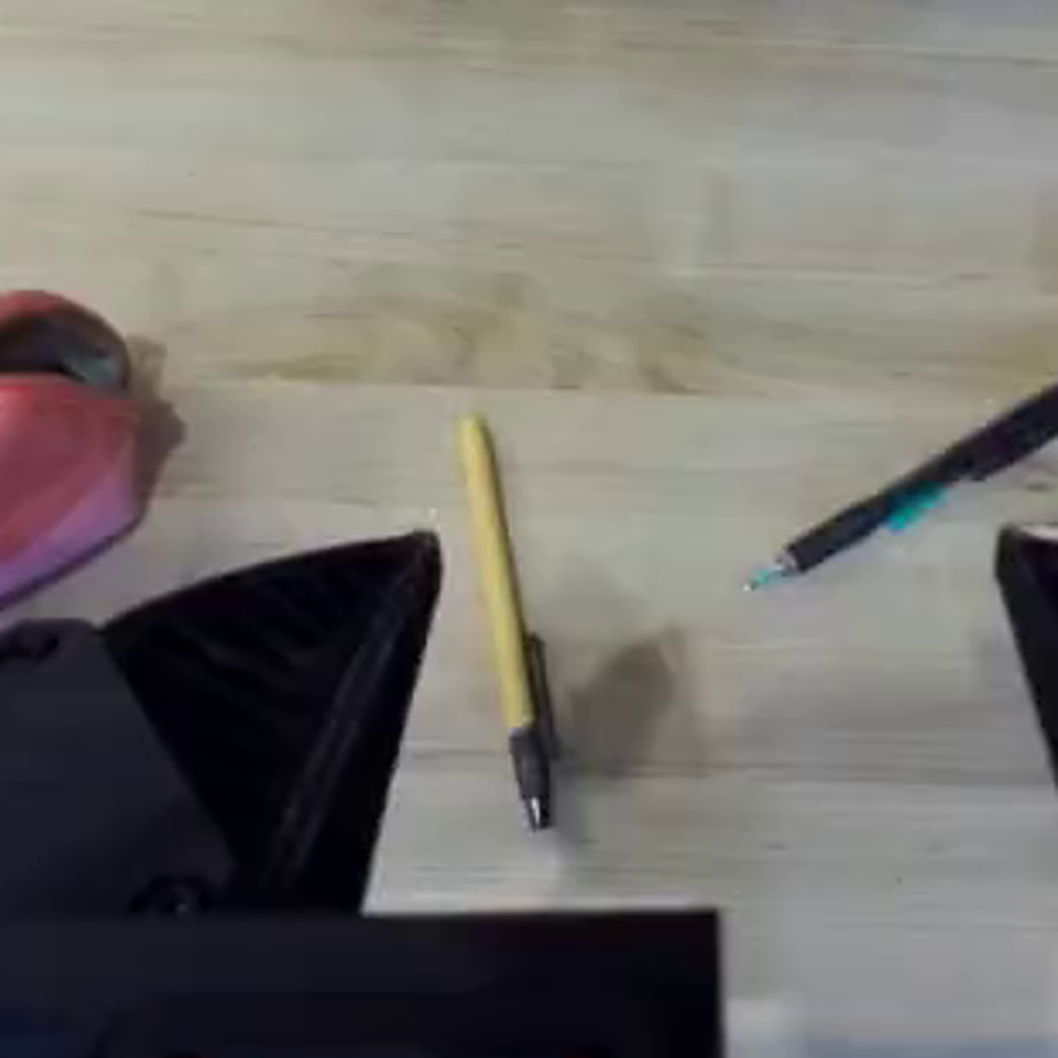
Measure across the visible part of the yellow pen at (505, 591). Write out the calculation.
Real size ≈ 14.3 cm
Endpoints: (477, 419), (545, 826)
Size in the image = sqrt((545 - 477)^2 + (826 - 419)^2) = 413 px
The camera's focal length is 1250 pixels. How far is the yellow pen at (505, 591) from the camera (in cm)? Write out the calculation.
Distance from the camera = focal length * real size / size in the image = 1250 * 14.3 / 413 = 43.3 cm
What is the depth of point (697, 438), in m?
0.456
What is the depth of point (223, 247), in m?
0.471
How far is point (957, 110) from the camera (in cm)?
49.4
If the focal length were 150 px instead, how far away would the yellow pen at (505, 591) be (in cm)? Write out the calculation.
Distance from the camera = focal length * real size / size in the image = 150 * 14.3 / 413 = 5.2 cm
